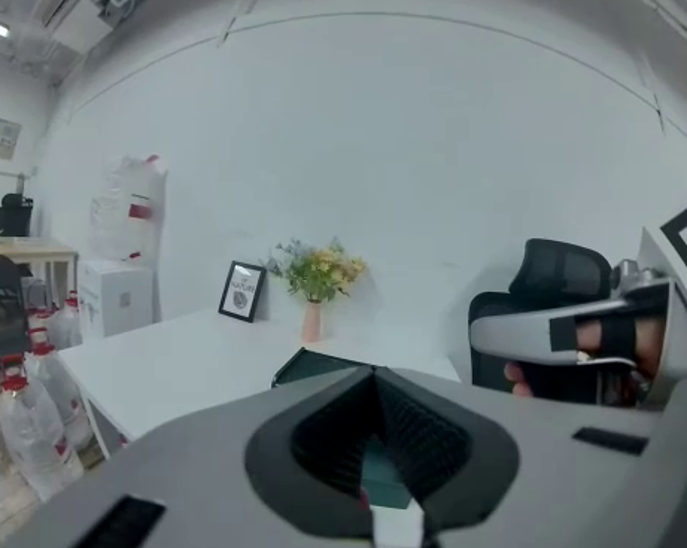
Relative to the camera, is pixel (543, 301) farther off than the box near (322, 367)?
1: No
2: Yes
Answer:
2
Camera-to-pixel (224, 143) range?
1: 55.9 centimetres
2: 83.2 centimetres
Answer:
2
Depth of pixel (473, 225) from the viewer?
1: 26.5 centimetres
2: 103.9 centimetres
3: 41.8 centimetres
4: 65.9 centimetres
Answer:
4
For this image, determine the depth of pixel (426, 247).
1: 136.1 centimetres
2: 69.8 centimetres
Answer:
2
